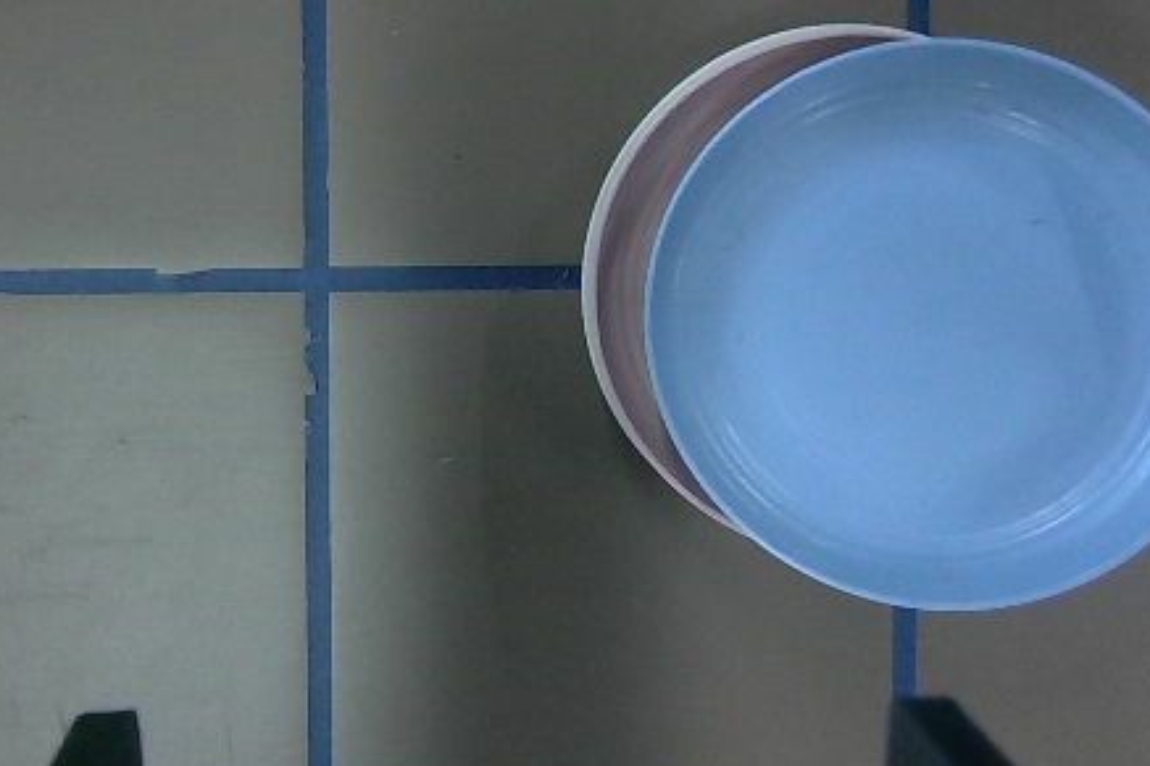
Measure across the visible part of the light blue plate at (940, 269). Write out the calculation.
Actual size: about 19.8 cm
Opposite edges: (914, 603), (973, 43)
Size in pixels = sqrt((973 - 914)^2 + (603 - 43)^2) = 563 px
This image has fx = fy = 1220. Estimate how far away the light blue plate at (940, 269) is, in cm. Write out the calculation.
Distance from the camera = focal length * actual size / size in pixels = 1220 * 19.8 / 563 = 42.9 cm
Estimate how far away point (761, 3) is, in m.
0.491
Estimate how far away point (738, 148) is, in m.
0.441
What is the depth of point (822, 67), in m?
0.430
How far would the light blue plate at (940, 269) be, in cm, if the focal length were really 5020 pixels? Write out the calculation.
Distance from the camera = focal length * actual size / size in pixels = 5020 * 19.8 / 563 = 176.5 cm
